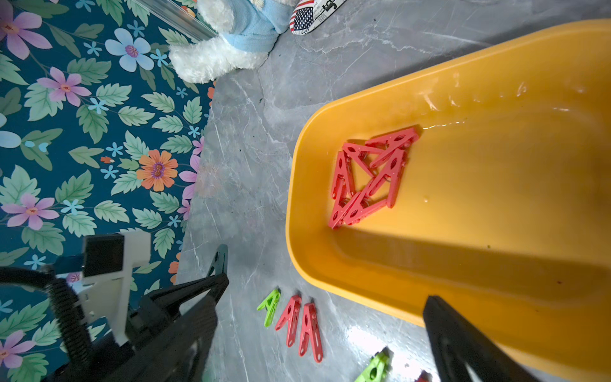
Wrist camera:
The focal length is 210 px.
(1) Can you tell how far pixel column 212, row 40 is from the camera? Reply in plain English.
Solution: Looks like 15.4 inches.
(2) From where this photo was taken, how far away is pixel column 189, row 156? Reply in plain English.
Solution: Close to 24.7 inches.
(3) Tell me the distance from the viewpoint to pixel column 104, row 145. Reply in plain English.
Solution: Its depth is about 19.7 inches.
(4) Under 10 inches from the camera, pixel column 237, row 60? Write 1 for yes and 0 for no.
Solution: 0
